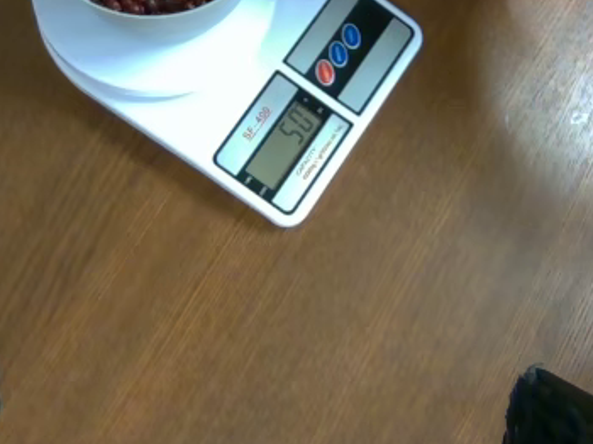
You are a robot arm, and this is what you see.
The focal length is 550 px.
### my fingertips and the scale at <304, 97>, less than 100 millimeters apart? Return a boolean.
false

